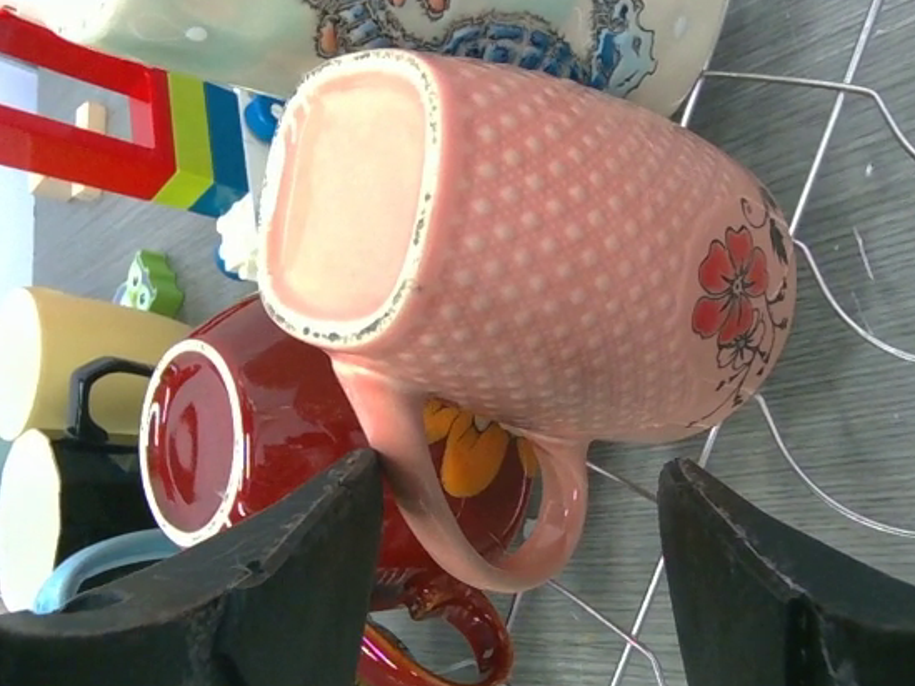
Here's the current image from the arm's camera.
Q: How far would I have to move to get from the cream mug seen at (619, 35) to the cup seen at (545, 282) in a straight line?
A: 8.1 cm.
Q: The cream mug seen at (619, 35) vs the cup seen at (545, 282), which is nearer the lens?
A: The cup.
Q: Does the cup seen at (545, 282) stretch wider than 5 cm? Yes or no?
A: Yes.
Q: How far away from the viewer does the red mug seen at (250, 427) sit?
A: 17.6 cm.
